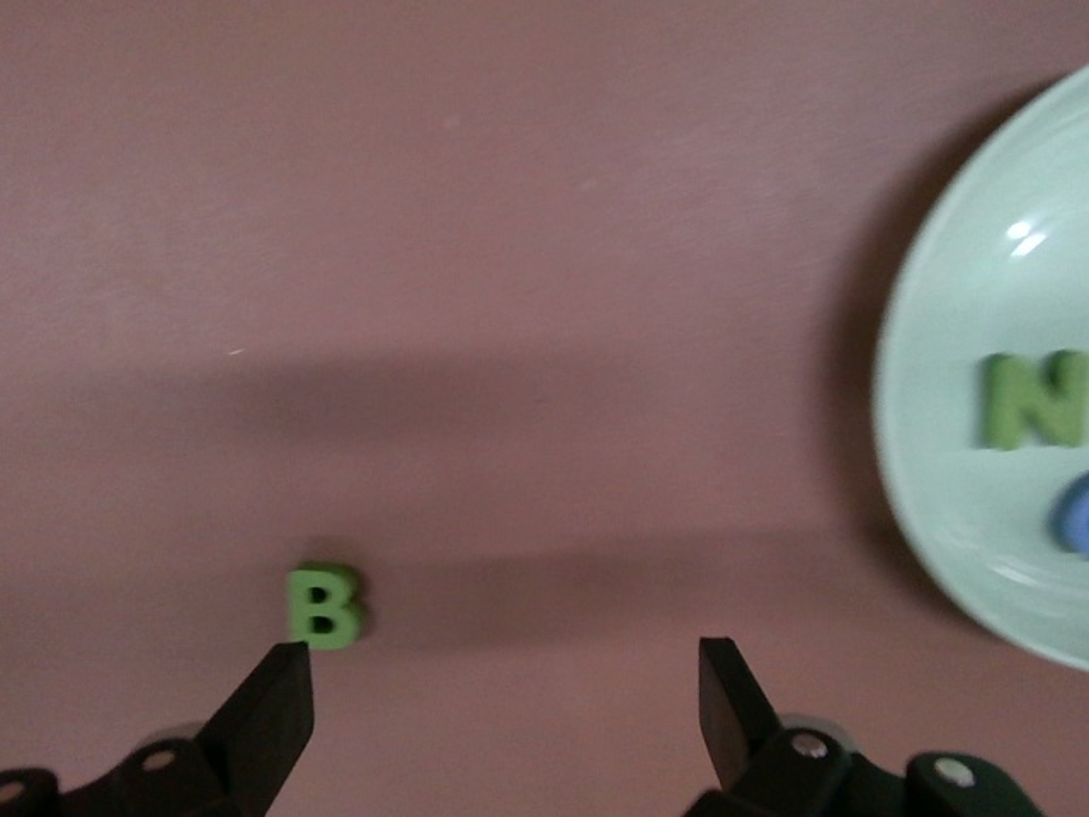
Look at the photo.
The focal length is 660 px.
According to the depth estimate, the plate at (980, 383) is 8.6 inches from the camera.
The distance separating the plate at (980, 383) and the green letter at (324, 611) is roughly 9.5 inches.
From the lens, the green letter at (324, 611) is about 9.4 inches away.
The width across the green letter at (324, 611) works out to 1.0 inches.
